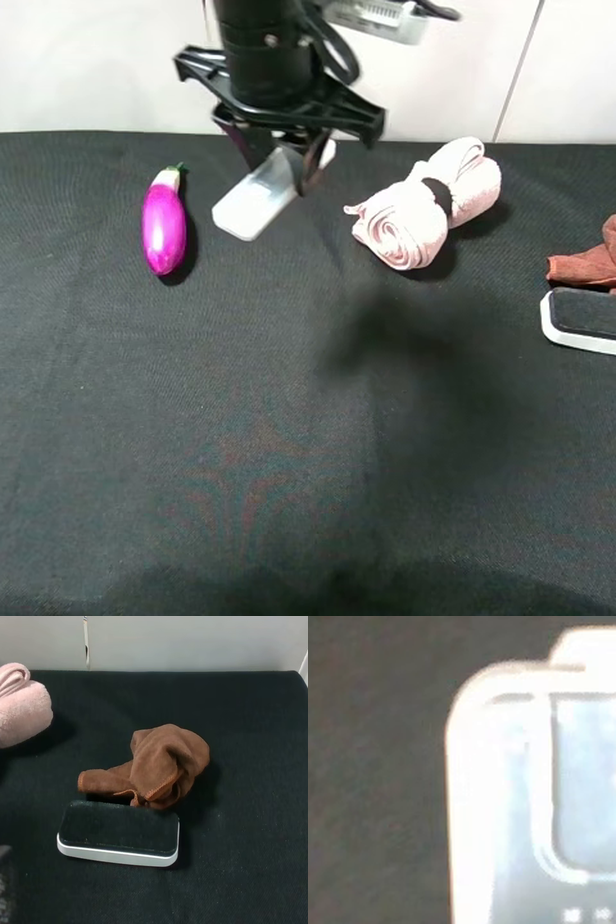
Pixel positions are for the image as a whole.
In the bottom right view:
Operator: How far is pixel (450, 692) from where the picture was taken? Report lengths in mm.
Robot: approx. 268 millimeters
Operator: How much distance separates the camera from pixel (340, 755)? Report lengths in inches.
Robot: approx. 10.8 inches
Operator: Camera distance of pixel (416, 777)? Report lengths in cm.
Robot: approx. 27.4 centimeters
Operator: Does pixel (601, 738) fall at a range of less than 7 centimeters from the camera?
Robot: no
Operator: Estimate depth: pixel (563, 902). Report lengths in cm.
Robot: approx. 9.2 centimeters
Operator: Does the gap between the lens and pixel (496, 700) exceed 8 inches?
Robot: no
